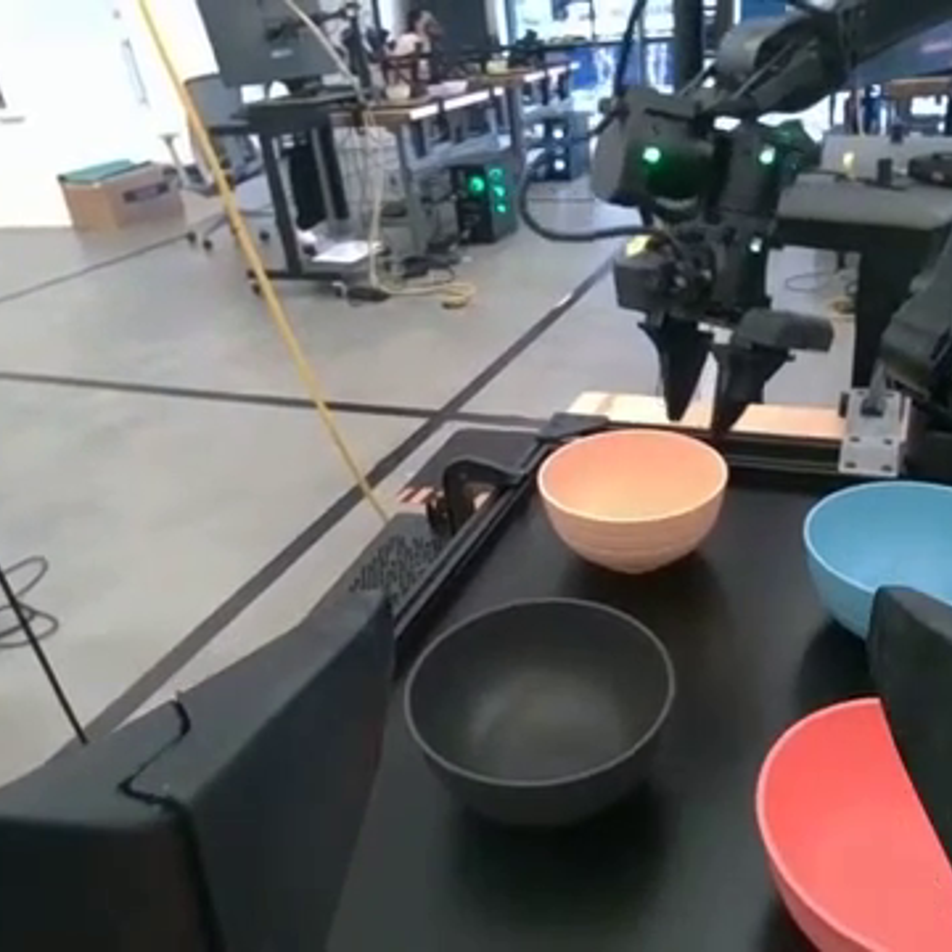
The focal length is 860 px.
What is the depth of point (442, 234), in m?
5.432
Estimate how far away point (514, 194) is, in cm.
577.5
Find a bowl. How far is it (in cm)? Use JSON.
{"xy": [543, 686], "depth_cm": 53.7}
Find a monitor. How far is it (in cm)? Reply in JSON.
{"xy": [268, 48], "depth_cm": 432.4}
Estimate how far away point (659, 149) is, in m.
0.540
